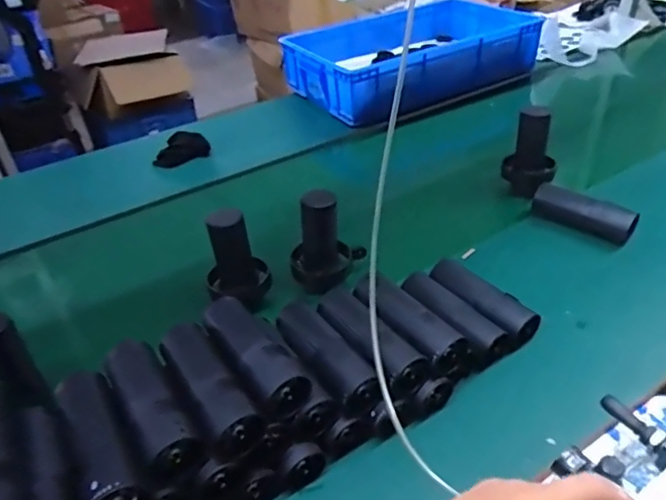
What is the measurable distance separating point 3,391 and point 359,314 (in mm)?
391

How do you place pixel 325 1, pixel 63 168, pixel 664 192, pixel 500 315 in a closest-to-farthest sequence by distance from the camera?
1. pixel 500 315
2. pixel 664 192
3. pixel 63 168
4. pixel 325 1

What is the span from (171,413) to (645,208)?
966 millimetres

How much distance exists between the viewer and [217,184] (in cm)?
119.9

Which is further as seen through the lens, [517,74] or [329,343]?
[517,74]

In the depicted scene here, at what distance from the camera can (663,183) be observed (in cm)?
105.6

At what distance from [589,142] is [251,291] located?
157.8 centimetres

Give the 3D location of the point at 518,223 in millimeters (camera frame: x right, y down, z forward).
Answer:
(339, -49, 984)

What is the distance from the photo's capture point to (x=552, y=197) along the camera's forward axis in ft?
3.06

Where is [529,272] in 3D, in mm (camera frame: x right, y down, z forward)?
(319, 37, 872)

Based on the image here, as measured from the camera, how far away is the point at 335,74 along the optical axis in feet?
4.40

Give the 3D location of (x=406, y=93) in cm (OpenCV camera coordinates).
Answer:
(18.7, -39.8, 136.6)

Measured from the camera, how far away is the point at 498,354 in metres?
0.72

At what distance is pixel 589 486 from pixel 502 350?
14.54 inches

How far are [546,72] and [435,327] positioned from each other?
127.8cm

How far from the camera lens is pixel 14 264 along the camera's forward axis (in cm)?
104.2

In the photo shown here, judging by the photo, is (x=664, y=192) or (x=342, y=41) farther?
(x=342, y=41)

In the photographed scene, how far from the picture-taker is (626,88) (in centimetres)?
188.5

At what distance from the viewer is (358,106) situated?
1326 mm

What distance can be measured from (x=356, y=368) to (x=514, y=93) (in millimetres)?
1226

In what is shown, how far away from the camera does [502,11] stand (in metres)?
1.71

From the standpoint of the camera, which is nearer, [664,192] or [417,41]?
[664,192]

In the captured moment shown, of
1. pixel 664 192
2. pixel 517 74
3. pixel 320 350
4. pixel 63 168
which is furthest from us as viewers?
pixel 517 74
